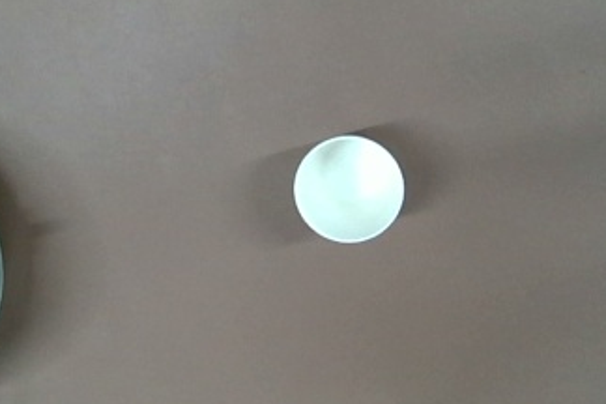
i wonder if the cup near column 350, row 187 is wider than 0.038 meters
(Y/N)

Y

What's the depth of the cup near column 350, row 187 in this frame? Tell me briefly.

Approximately 0.543 meters.

